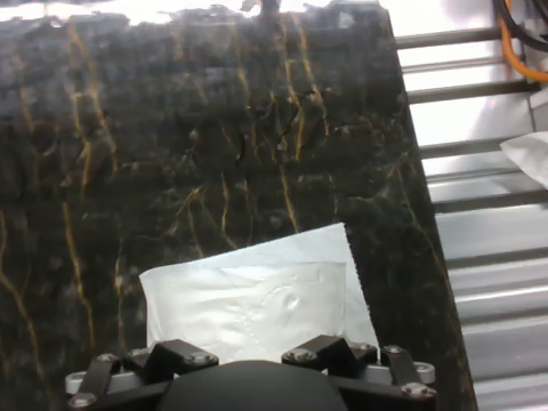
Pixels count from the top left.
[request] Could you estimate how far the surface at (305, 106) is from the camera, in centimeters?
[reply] 34.7 centimeters
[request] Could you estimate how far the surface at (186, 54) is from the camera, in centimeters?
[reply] 34.4 centimeters
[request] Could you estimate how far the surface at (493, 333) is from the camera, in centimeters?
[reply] 34.7 centimeters
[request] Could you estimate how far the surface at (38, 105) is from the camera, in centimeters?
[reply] 33.3 centimeters
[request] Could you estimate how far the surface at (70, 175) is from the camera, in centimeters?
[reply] 33.1 centimeters
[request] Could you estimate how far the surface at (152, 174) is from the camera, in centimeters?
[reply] 33.5 centimeters
